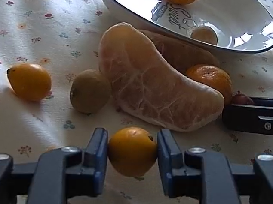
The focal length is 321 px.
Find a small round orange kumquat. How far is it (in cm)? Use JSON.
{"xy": [132, 151], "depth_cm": 12.7}
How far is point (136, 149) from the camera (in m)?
0.128
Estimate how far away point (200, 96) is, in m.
0.203
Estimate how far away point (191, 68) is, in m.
0.234
